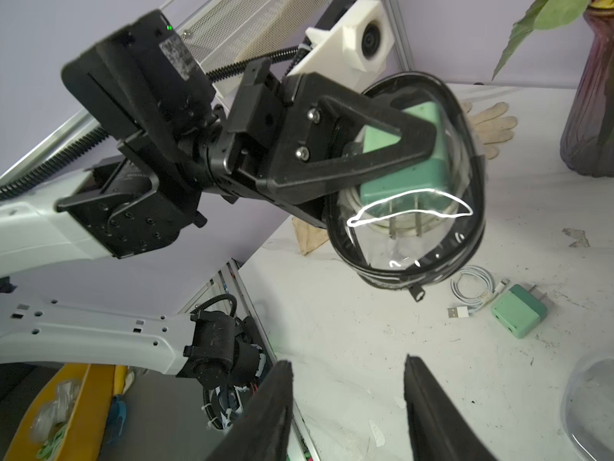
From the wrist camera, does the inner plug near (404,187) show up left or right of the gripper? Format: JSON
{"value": "right"}
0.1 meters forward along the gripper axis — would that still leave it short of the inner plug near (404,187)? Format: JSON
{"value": false}
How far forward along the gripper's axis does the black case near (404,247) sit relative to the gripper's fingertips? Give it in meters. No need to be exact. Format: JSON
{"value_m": 0.04}
